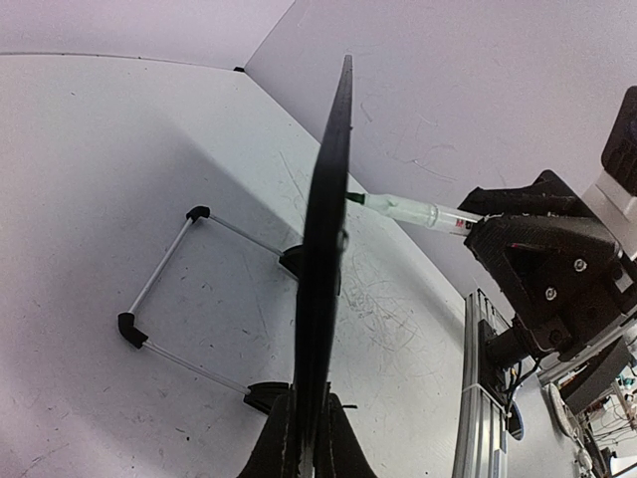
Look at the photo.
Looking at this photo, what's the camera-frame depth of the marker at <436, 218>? ~12.4cm
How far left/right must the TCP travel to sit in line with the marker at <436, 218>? Right 4.8cm
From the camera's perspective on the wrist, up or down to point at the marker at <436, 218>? Up
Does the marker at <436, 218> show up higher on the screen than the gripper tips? Yes
